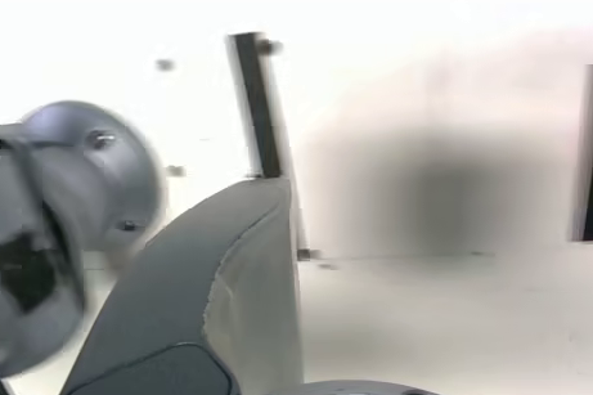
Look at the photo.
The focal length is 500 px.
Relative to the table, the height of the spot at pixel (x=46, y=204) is 8.2 centimeters.
